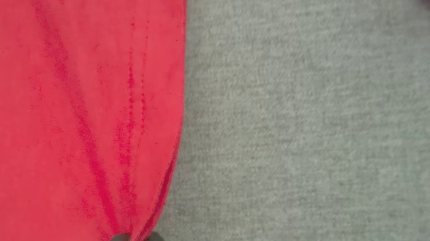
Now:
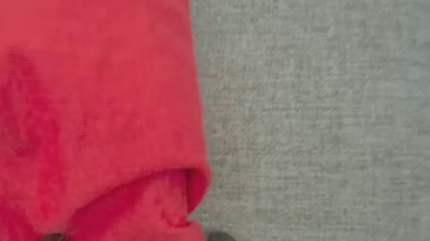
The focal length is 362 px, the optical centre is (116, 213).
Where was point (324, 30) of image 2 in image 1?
out of view
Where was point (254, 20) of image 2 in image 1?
out of view
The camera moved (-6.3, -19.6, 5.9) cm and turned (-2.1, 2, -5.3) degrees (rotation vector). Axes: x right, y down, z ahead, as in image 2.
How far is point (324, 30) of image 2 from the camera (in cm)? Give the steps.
Match in image 1: out of view, so can't triangulate
Depth ≈ 10.2 cm
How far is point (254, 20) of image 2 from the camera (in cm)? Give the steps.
Match in image 1: out of view, so can't triangulate
Depth ≈ 10.6 cm
